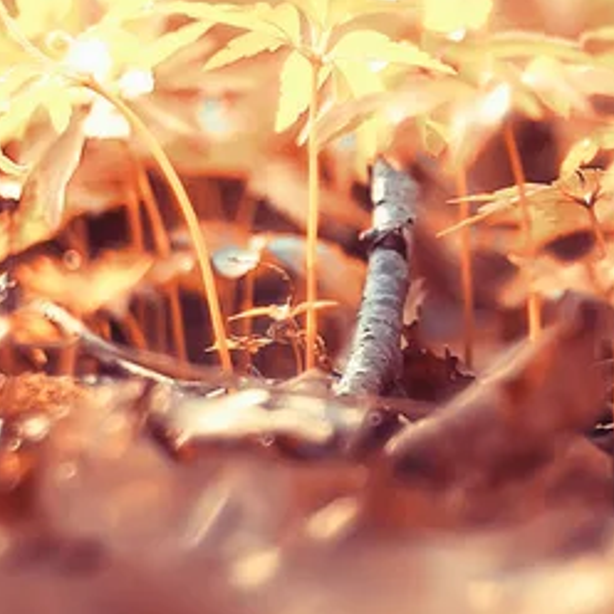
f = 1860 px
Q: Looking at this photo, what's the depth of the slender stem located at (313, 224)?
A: Approx. 19.8 in.
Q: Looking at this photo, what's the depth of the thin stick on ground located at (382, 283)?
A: Approx. 20.9 in.
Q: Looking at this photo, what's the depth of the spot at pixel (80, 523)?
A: Approx. 14.1 in.
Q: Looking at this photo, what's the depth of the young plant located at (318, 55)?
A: Approx. 19.6 in.
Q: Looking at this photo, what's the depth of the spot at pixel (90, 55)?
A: Approx. 19.9 in.
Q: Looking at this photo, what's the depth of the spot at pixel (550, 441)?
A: Approx. 15.9 in.
